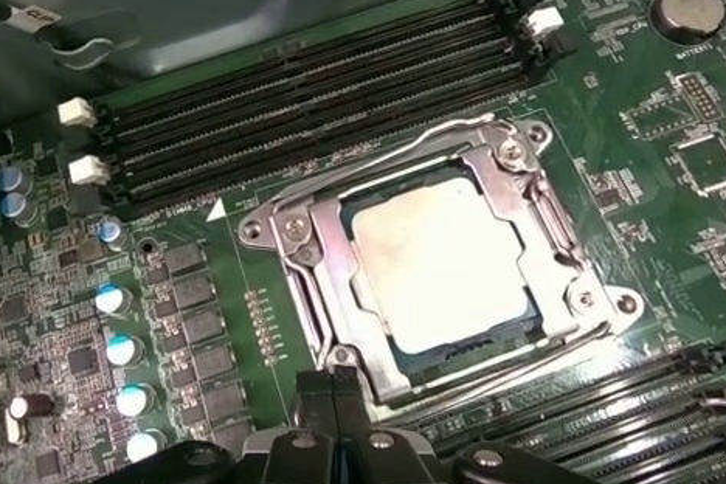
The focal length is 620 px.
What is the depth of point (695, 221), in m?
0.181
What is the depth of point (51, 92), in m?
0.201
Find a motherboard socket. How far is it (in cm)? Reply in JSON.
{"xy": [303, 264], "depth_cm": 18.0}
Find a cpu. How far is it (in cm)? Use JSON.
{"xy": [442, 264], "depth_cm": 17.3}
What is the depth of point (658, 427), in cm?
15.8
